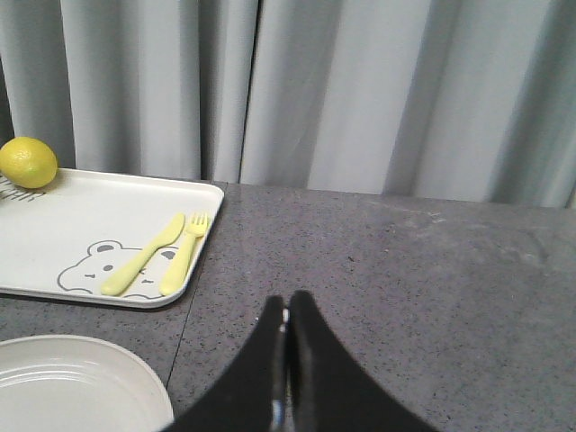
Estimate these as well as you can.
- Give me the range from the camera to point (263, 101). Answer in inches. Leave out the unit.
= 25.0
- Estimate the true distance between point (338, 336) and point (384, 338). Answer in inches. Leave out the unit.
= 1.7
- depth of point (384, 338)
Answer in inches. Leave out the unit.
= 16.2
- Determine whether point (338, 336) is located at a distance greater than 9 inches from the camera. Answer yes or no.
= yes
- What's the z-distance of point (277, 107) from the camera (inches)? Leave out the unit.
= 25.5
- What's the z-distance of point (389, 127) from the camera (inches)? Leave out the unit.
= 26.0
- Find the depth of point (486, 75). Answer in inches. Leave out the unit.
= 25.4
